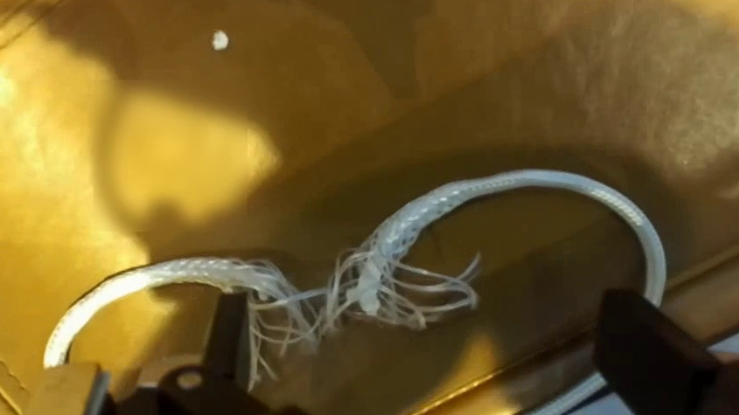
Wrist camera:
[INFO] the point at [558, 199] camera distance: 243 millimeters
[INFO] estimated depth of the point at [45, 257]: 219 millimeters
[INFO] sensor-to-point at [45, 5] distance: 205 millimeters
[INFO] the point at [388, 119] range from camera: 230 millimeters
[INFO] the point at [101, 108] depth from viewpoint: 214 millimeters
